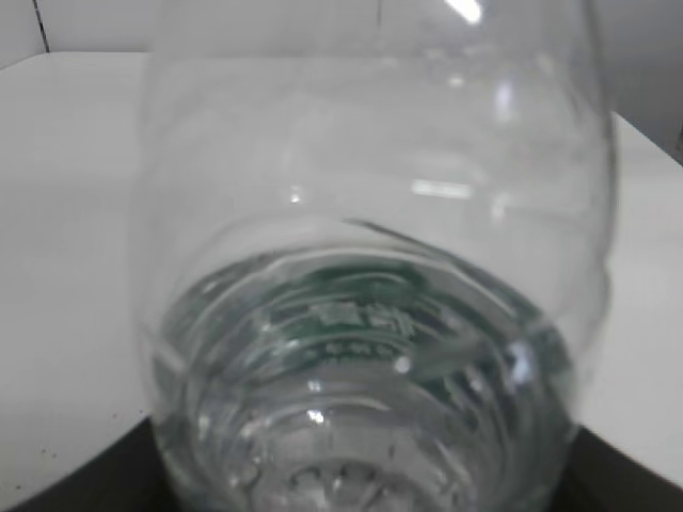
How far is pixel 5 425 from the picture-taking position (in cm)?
14.8

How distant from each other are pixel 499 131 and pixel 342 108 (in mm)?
102

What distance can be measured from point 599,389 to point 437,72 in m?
0.276

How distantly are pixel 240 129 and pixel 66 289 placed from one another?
0.156m

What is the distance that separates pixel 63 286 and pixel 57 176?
0.106 metres

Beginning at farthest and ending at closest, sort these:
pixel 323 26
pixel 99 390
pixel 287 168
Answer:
pixel 323 26
pixel 287 168
pixel 99 390

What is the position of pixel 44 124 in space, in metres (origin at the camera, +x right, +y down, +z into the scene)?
(-0.193, -0.074, 0.343)

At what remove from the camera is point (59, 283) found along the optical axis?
20.1cm

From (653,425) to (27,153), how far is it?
327 mm

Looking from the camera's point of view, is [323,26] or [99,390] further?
[323,26]

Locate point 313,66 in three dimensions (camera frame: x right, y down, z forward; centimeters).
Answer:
(-2.1, -12.7, 38.8)

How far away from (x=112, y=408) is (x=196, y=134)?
199 millimetres

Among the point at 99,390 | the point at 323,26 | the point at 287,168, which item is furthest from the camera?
the point at 323,26

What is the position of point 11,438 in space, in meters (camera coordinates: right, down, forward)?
(-0.090, 0.055, 0.145)

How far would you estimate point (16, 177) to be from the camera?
27.9cm

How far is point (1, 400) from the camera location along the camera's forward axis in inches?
6.13

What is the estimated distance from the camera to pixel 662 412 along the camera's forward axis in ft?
0.491

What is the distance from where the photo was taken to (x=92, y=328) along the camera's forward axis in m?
0.180

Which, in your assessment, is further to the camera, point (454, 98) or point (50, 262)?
point (454, 98)

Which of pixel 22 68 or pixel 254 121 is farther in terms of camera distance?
pixel 22 68

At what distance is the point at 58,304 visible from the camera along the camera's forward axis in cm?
19.0

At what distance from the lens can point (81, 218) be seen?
0.795 ft

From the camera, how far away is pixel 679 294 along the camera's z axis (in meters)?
0.190
